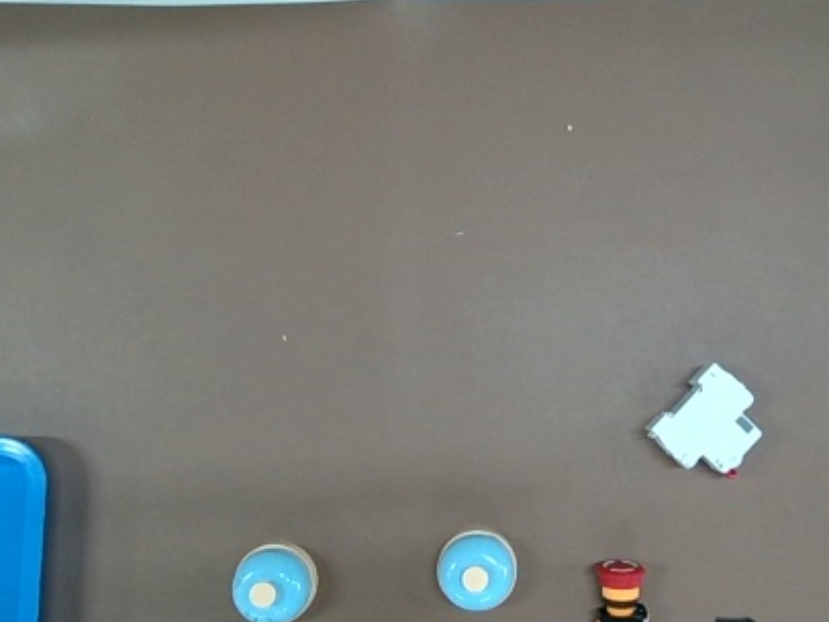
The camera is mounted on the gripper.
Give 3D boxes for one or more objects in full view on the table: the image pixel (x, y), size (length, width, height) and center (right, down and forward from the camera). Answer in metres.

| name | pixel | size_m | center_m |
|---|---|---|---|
| blue round knob | [476, 572] | [0.060, 0.056, 0.041] | [0.049, 0.201, 0.611] |

